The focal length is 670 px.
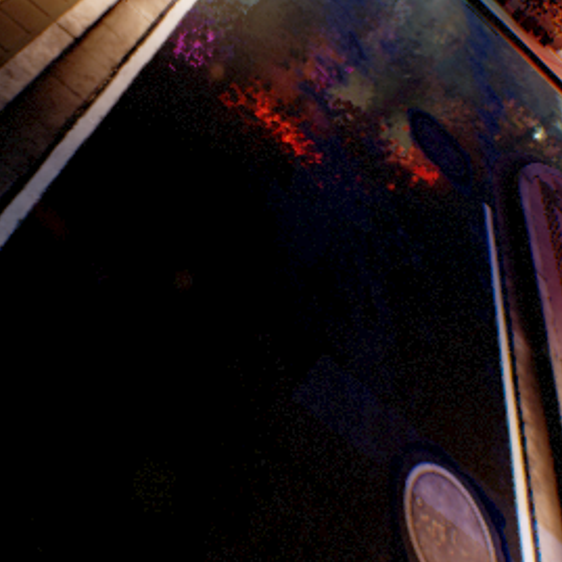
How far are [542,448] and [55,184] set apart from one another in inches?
223

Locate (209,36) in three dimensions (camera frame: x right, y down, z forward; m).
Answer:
(-0.79, -2.76, 7.06)

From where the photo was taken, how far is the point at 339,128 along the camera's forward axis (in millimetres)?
8112

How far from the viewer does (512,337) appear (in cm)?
845

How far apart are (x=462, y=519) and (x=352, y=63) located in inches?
237

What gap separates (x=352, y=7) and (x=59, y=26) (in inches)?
267

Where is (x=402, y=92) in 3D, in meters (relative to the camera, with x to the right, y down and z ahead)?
(1.83, -2.95, 10.15)

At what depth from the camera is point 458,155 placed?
10.4 m

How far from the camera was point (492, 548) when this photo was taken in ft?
20.4

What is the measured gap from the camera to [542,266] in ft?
31.8

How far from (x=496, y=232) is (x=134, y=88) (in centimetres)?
599

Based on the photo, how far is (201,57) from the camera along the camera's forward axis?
6.74 m

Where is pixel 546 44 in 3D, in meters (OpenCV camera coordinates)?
(7.16, -6.57, 18.27)

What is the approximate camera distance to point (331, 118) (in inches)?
319

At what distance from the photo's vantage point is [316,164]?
24.0ft

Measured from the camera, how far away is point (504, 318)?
858 centimetres
